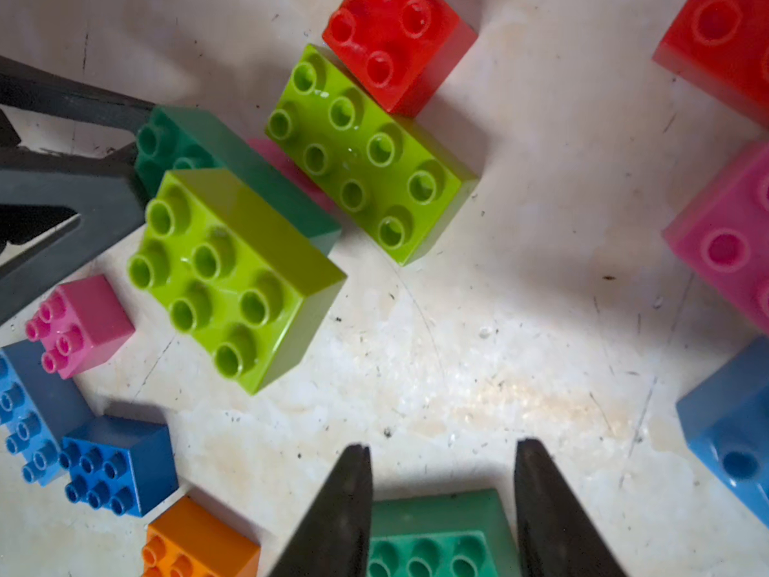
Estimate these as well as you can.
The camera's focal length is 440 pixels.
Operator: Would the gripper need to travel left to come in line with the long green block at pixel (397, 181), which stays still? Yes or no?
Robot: yes
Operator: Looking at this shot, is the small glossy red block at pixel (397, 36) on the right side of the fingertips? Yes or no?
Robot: no
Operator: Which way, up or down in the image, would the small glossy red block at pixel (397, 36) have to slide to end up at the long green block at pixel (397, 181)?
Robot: down
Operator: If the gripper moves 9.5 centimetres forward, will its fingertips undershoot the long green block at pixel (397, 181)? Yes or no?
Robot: no
